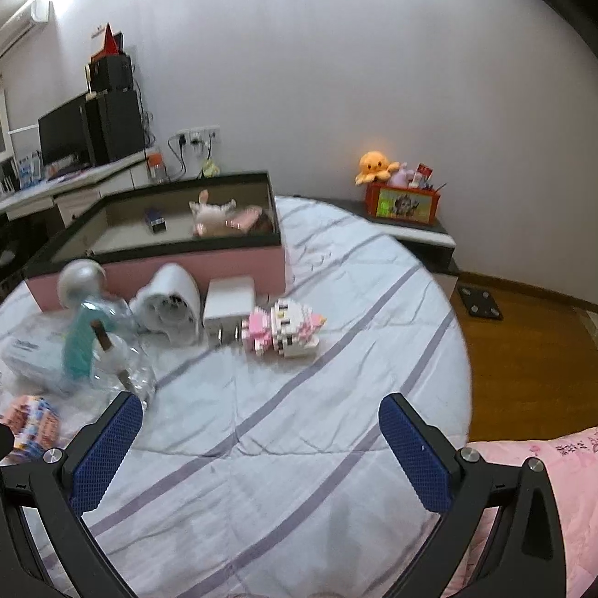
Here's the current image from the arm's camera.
### how wide would u say the pink-and-white toy @ (285, 329) is
(Unit: centimeters) A rough figure will do. Format: JSON
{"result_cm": 5}

